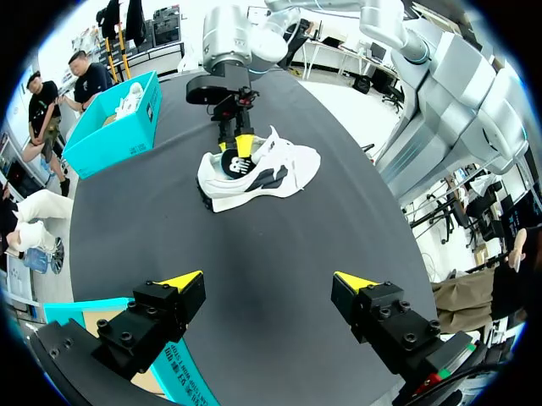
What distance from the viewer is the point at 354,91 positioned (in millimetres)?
2676

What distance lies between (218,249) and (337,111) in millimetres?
2449

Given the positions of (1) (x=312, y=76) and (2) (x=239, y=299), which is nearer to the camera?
(2) (x=239, y=299)

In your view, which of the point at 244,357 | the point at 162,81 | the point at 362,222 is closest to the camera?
the point at 244,357

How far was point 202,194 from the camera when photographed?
0.37 meters

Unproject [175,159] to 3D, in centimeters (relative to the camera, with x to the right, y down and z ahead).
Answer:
(-24.6, -12.6, 41.3)

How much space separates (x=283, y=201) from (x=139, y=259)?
34.5cm

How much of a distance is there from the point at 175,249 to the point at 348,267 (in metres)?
0.37

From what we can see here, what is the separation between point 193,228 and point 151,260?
117mm

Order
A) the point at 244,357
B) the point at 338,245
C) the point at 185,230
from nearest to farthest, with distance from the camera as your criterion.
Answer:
the point at 244,357
the point at 185,230
the point at 338,245

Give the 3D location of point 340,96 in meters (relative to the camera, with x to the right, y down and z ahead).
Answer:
(1.166, -1.844, 2.375)

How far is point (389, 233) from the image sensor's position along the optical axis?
407mm

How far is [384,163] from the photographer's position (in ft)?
2.44

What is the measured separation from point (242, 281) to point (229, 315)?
71mm

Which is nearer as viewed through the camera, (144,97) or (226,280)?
(226,280)

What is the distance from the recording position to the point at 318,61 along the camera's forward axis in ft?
9.01

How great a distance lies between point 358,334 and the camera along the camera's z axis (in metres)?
0.07

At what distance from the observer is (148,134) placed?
1.282 feet

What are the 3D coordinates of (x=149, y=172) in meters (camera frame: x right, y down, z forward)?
(-0.312, -0.089, 0.383)

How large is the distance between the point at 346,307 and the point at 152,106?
2.212 ft

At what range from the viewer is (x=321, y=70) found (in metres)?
2.96

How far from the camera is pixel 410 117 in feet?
1.79

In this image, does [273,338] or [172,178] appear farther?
[172,178]
